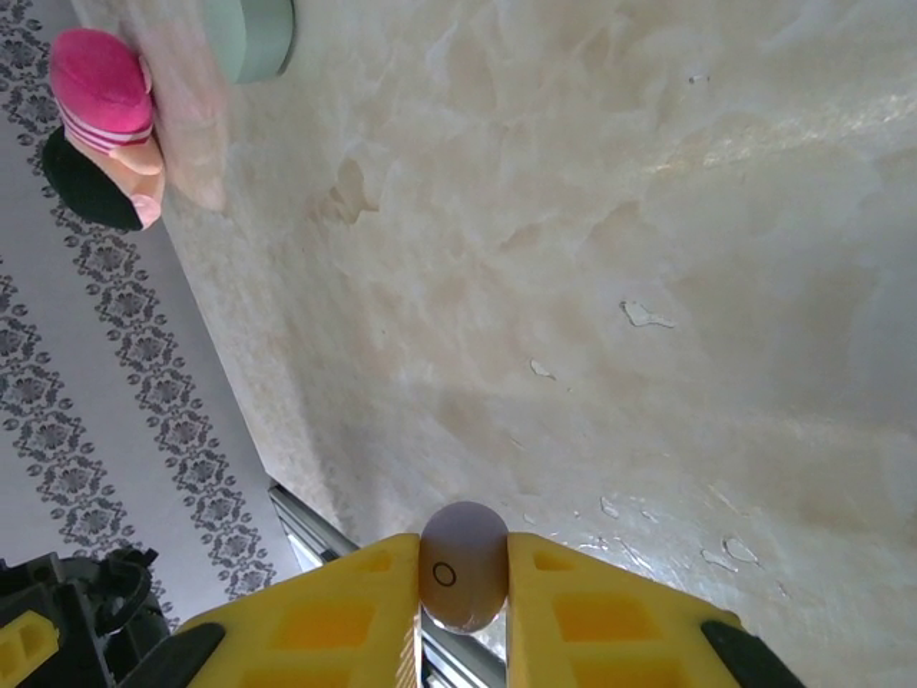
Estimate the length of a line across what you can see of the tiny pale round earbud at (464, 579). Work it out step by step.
Real size ≈ 2.0 cm
Opposite edges: (464, 502), (464, 632)
Apparent size = 632 - 502 = 130 px
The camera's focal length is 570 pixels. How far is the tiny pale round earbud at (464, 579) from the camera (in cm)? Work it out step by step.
Depth = focal length × real size / apparent size = 570 × 2.0 / 130 = 8.8 cm
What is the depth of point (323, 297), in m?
0.341
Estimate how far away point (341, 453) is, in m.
0.435
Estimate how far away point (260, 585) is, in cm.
80.4
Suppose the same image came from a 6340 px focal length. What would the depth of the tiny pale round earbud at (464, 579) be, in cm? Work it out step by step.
Depth = focal length × real size / apparent size = 6340 × 2.0 / 130 = 97.5 cm
